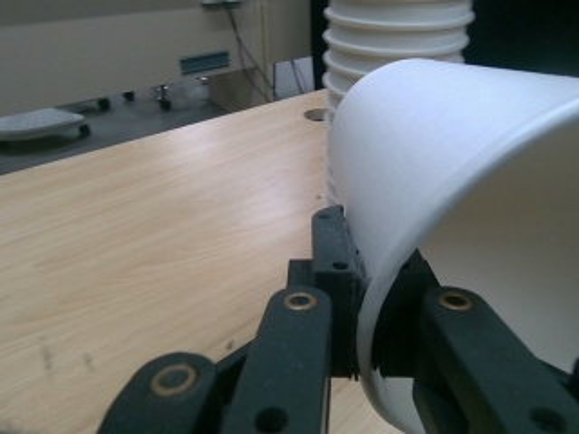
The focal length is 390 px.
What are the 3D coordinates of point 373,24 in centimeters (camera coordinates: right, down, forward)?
(4.6, -10.5, 21.0)

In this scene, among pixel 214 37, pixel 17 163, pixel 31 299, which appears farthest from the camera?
pixel 17 163

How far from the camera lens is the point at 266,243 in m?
0.345

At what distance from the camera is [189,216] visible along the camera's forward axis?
0.378 metres

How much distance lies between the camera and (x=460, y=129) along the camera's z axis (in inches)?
2.90

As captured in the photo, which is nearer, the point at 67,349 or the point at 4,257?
the point at 67,349

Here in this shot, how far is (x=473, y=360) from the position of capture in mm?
56

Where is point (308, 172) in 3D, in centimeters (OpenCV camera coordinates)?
(2.2, -5.0, 44.2)

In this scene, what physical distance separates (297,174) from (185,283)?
18.7 centimetres

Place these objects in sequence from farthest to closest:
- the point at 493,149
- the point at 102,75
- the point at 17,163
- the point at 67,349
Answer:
1. the point at 17,163
2. the point at 102,75
3. the point at 67,349
4. the point at 493,149

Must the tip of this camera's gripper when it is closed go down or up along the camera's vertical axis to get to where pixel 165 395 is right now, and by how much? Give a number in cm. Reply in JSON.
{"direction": "down", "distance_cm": 1.7}

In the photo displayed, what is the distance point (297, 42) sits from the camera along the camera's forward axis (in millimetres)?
1747

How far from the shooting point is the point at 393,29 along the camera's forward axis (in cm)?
21.0

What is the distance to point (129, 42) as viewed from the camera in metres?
1.389

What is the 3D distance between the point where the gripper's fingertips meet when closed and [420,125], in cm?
4.0

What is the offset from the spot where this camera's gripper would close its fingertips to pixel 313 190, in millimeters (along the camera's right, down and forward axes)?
(10, -35, 299)

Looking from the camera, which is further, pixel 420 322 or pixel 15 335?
pixel 15 335

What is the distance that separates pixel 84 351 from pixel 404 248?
0.845 feet

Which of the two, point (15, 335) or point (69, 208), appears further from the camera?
point (69, 208)

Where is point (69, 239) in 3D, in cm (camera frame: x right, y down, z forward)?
(-19.2, 2.0, 35.4)

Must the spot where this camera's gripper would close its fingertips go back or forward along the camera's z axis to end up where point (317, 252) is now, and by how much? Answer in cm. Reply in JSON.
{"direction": "back", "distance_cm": 2.6}

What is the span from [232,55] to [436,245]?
162.9 cm

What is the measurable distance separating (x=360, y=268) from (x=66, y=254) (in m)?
0.326

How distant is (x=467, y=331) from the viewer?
62 mm

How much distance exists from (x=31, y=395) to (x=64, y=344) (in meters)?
0.035

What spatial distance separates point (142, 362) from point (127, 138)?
5.804 feet

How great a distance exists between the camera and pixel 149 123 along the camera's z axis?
1.968 m
